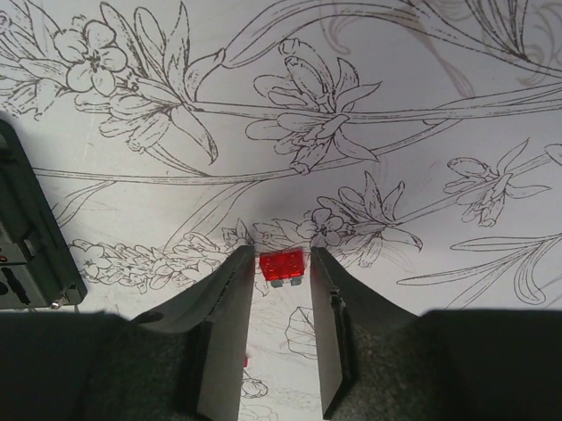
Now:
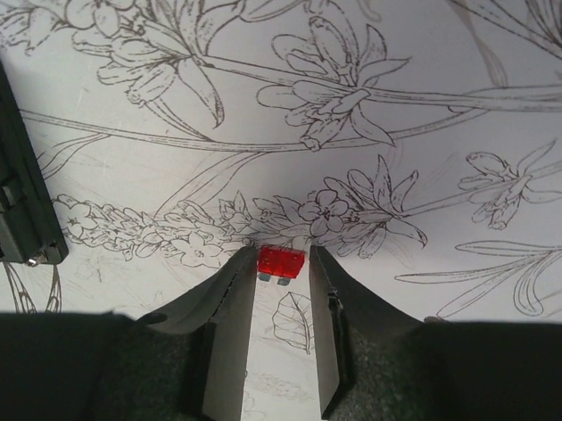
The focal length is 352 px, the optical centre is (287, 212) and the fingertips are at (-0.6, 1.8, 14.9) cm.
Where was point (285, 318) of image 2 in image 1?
[297, 332]
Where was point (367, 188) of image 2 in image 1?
[358, 202]
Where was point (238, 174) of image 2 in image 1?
[237, 203]
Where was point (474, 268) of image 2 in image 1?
[471, 266]
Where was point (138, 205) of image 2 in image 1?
[148, 241]
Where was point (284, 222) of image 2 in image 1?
[284, 242]
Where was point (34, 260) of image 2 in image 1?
[56, 303]
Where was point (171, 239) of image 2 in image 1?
[181, 269]
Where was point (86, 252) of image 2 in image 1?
[104, 290]
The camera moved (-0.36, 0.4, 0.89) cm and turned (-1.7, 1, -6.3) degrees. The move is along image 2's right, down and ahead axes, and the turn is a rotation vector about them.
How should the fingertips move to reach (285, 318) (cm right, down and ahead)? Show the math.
Match in image 1: (297, 332)
Lens distortion: small
With the camera's turn undone = (297, 332) rotated by (1.7, -1, 6.3) degrees = (278, 321)
Parallax in x = 278 - 285 = -7 px, too small to triangulate
Depth by eye: about 17.6 cm
Right of the camera = (x - centre x) * depth / focal length = (285 - 287) * 17.6 / 352 = -0.1 cm
Down from the camera = (y - centre y) * depth / focal length = (318 - 212) * 17.6 / 352 = 5.3 cm
Offset = (right, down, depth) - fingertips = (-0.1, 5.3, 17.6) - (-0.6, 1.8, 14.9) = (0.5, 3.5, 2.7) cm
Would the fingertips close on that exact spot? no
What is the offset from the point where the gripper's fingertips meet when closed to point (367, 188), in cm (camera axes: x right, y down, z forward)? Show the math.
Match in image 1: (358, 202)
Lens distortion: small
With the camera's turn undone = (358, 202) rotated by (1.7, -1, 6.3) degrees = (353, 199)
Parallax in x = 353 - 367 = -14 px
Pixels from centre = 353 - 287 = 66 px
Depth = (focal length * move right - pixels from centre * move ahead) / parallax = (352 * (-0.36) - 66 * 0.89) / (-14) = (-126.72 - 58.74) / (-14) = -185.46 / (-14) = 13.2 cm
Right of the camera = (x - centre x) * depth / focal length = (367 - 287) * 13.2 / 352 = 3.0 cm
Down from the camera = (y - centre y) * depth / focal length = (188 - 212) * 13.2 / 352 = -0.9 cm
Offset = (right, down, depth) - fingertips = (3.0, -0.9, 13.2) - (-0.6, 1.8, 14.9) = (3.6, -2.7, -1.7) cm
Would the fingertips close on that exact spot? no
